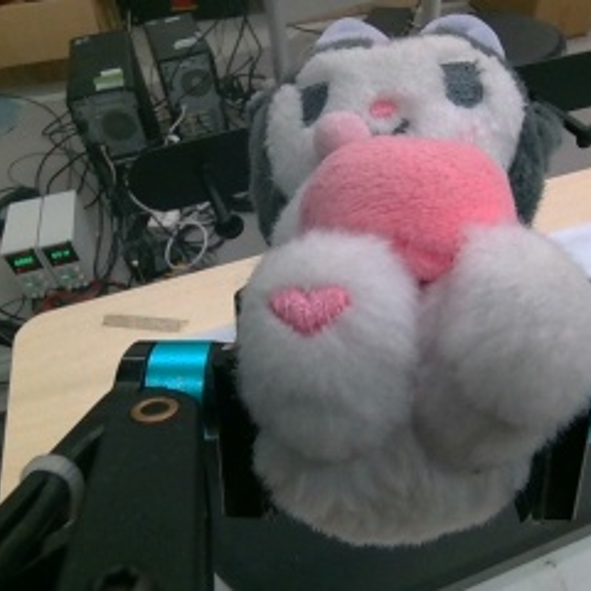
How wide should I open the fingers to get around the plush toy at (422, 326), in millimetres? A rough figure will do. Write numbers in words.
thirty-nine millimetres
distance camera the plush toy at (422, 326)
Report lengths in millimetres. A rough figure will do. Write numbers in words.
fifty-nine millimetres
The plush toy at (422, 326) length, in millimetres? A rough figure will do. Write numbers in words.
seventy-one millimetres
